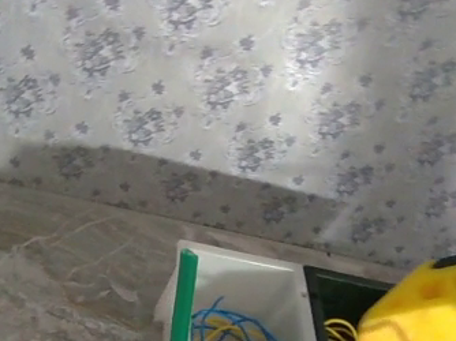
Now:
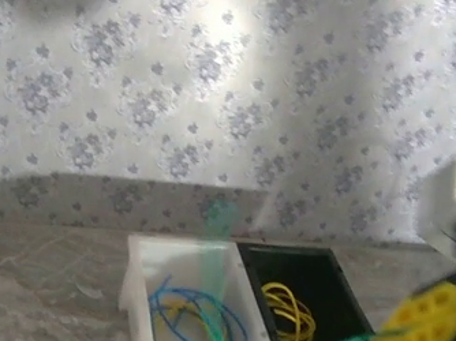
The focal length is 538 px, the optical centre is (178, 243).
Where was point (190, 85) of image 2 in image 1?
[282, 68]
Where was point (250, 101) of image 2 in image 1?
[350, 98]
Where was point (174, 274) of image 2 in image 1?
[226, 295]
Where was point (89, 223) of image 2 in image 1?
[135, 206]
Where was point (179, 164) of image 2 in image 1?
[250, 157]
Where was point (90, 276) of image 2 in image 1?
[127, 272]
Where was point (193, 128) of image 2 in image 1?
[275, 120]
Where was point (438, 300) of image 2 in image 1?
out of view
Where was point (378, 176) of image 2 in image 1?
out of view
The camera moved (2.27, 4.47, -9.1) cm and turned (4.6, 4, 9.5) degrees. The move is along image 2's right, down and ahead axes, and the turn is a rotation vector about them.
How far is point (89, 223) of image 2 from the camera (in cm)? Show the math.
In image 1: (135, 206)
Lens distortion: small
Corrected for the turn = (135, 206) rotated by (-4.6, -4, -9.5) degrees = (95, 260)
Shift in y = 260 − 223 = 37 px
Pixels from centre = 260 − 243 = 17 px
Depth = (focal length × move down − pixels from centre × move ahead) ÷ shift = (538 × 4.47 − 17 × (-9.1)) ÷ 37 = (2404.86 − (-154.7)) ÷ 37 = 2559.56 ÷ 37 = 69.2 cm
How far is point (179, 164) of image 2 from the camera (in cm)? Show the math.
In image 1: (250, 157)
Lens distortion: small
Corrected for the turn = (250, 157) rotated by (-4.6, -4, -9.5) degrees = (200, 194)
Shift in y = 194 − 164 = 30 px
Pixels from centre = 194 − 243 = -49 px
Depth = (focal length × move down − pixels from centre × move ahead) ÷ shift = (538 × 4.47 − (-49) × (-9.1)) ÷ 30 = (2404.86 − 445.9) ÷ 30 = 1958.96 ÷ 30 = 65.3 cm
